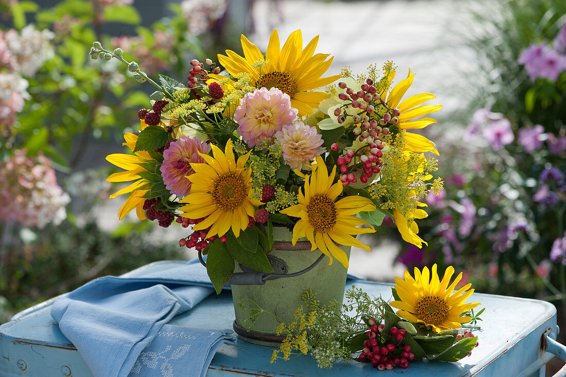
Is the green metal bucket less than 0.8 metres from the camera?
No
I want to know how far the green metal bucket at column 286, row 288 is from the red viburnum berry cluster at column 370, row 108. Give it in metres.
It comes to 0.269 metres.
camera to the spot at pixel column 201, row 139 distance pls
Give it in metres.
About 1.145 metres.
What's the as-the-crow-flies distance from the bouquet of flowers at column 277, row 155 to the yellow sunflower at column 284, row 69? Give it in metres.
It's about 0.128 metres.
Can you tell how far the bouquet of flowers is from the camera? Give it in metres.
About 1.089 metres from the camera.
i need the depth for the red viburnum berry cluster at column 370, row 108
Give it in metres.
Maybe 1.075 metres.
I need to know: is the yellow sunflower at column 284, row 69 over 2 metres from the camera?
No
